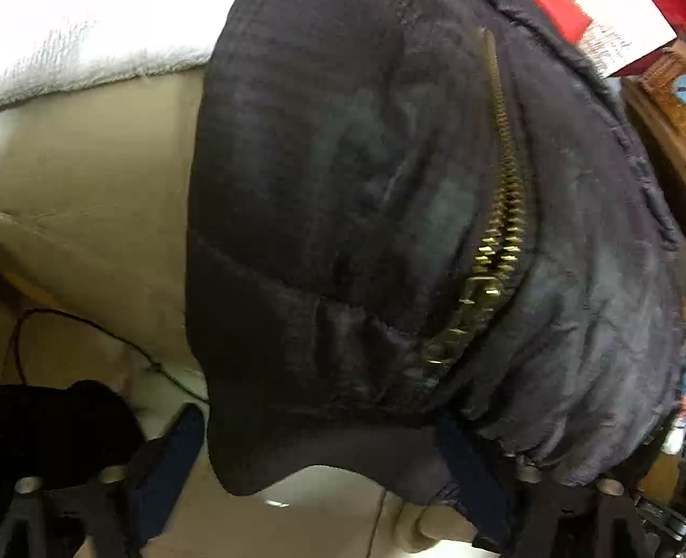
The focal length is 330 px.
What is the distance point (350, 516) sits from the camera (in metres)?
0.424

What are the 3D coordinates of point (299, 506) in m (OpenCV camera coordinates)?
(-0.061, 0.344, 0.406)

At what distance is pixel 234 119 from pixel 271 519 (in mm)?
522

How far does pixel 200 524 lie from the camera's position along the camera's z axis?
352mm

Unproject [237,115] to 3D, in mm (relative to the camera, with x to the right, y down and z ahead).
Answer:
(-21, -34, 59)

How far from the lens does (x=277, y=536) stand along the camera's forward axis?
0.383 meters

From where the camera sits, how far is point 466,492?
0.071m

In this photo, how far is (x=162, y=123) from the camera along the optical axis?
66mm

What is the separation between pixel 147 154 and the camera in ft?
0.223

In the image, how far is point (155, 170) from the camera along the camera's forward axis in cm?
7.0

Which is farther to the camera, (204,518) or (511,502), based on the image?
(204,518)

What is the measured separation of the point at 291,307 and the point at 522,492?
72mm

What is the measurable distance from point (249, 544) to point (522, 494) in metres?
0.507

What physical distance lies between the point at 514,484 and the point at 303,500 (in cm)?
46.2

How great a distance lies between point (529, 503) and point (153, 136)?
0.127 meters

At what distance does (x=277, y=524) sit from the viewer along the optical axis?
390mm

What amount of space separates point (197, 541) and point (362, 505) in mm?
276

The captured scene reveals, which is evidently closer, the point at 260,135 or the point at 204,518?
the point at 260,135

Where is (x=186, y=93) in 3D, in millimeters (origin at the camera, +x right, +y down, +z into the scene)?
(-37, -47, 65)

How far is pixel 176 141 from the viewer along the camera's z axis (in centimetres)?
6.8
